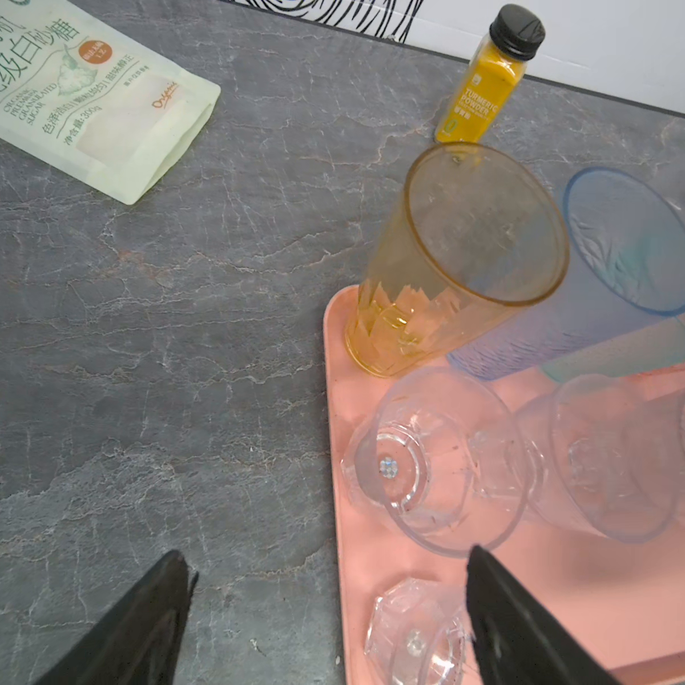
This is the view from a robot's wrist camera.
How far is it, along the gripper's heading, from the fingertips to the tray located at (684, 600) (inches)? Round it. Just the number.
4

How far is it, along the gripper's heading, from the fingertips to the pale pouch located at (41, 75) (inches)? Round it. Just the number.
11

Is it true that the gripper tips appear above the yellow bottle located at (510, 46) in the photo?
no

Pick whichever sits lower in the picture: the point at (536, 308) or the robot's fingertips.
the robot's fingertips

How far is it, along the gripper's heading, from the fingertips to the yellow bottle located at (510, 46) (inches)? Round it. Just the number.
12

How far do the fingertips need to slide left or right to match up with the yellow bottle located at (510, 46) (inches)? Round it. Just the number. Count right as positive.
6

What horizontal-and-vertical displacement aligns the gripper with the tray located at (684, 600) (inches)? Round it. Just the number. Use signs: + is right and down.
11, 8

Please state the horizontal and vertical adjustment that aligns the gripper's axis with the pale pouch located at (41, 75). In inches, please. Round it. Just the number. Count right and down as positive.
-9, -5

